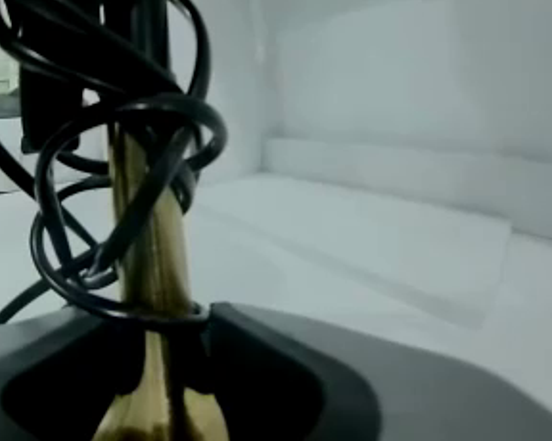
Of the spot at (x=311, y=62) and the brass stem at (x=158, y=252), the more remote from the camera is the spot at (x=311, y=62).
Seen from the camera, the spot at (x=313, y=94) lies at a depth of 19.0 inches.
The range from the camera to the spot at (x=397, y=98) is 15.7 inches.
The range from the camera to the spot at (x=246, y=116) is 19.9 inches.
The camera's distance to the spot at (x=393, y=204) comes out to 15.8 inches.
